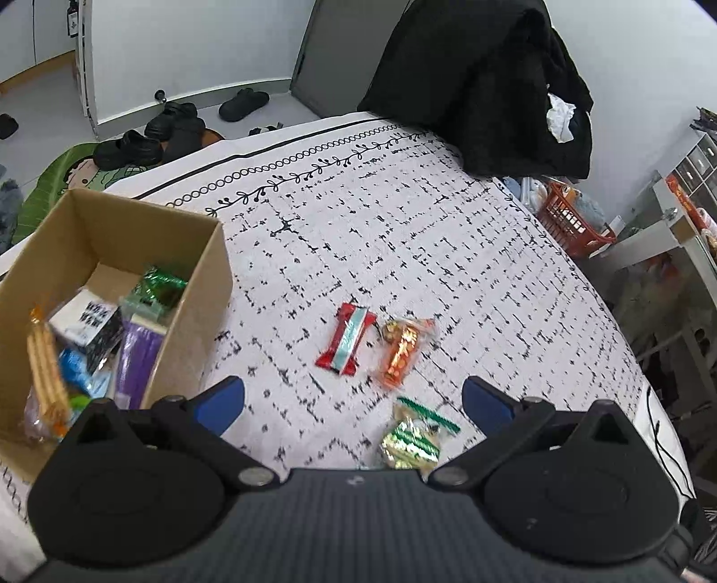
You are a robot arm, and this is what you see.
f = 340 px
<question>Which is closest to the camera between point x=164, y=306 and point x=268, y=84?</question>
<answer>Point x=164, y=306</answer>
<question>Which is closest to the camera between point x=252, y=305 and point x=276, y=107?</question>
<answer>Point x=252, y=305</answer>
<question>Which is closest to the camera between point x=373, y=322 and point x=238, y=29?</question>
<answer>Point x=373, y=322</answer>
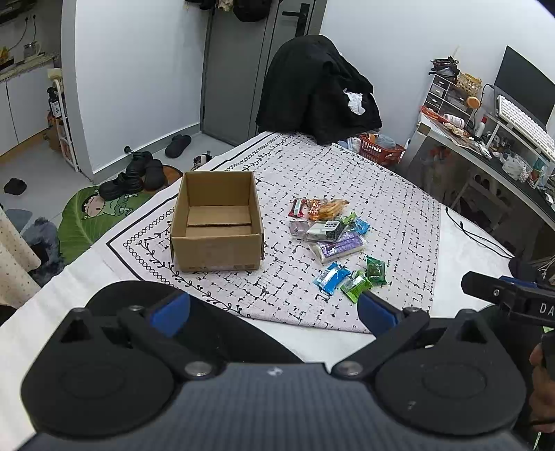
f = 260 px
<question>Which is closest to the camera between point x=476, y=305 and point x=116, y=216?</question>
<answer>Point x=476, y=305</answer>
<question>Which is closest to the camera between point x=451, y=194 and point x=246, y=227?</question>
<answer>Point x=246, y=227</answer>
<question>Which is closest to the camera between point x=139, y=341 and point x=246, y=120?</question>
<answer>Point x=139, y=341</answer>
